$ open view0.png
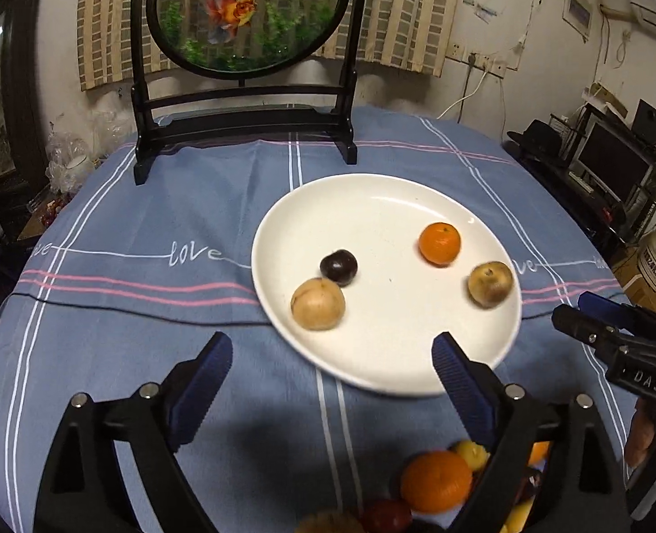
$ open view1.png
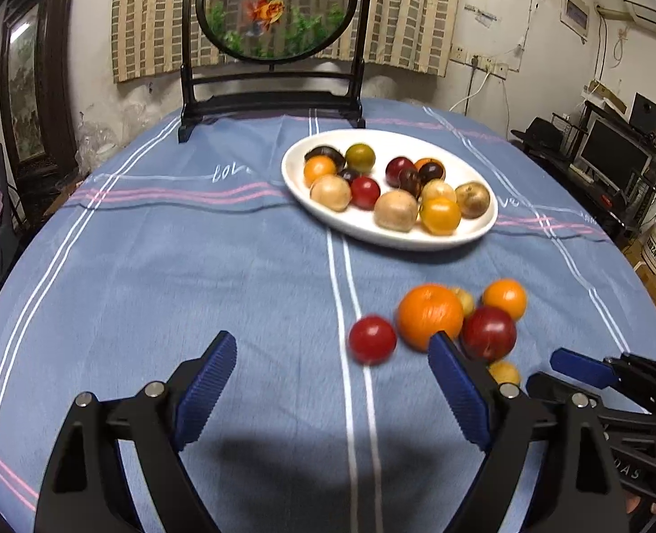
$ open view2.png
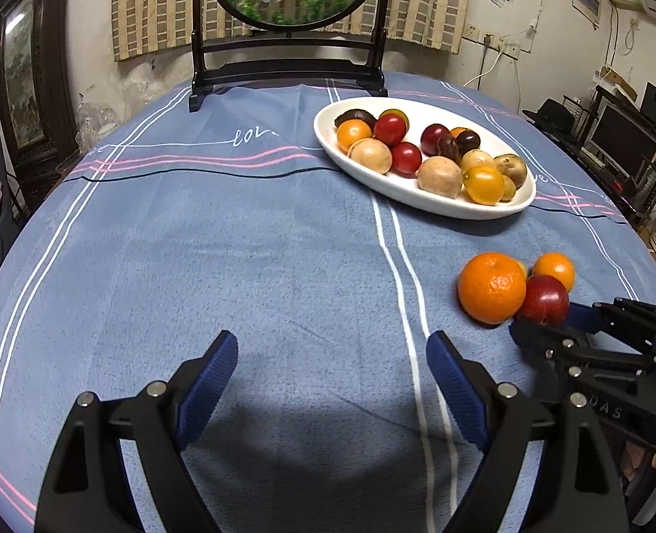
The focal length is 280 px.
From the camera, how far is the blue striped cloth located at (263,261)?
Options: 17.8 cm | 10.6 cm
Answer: 17.8 cm
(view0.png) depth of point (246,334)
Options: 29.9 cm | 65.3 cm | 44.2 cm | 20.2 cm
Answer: 20.2 cm
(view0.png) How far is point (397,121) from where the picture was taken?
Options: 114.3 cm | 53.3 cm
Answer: 53.3 cm
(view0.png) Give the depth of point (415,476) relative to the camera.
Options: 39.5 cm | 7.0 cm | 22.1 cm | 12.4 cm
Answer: 12.4 cm
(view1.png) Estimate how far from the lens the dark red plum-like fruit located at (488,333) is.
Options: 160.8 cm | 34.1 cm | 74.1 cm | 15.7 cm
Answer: 15.7 cm
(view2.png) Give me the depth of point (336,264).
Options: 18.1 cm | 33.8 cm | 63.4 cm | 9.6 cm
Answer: 18.1 cm
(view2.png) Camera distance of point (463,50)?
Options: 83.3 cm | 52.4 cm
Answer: 83.3 cm
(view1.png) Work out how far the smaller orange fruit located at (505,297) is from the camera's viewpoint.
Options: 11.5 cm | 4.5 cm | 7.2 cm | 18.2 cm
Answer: 18.2 cm
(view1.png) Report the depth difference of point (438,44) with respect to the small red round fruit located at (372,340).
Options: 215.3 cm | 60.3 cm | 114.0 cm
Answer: 60.3 cm
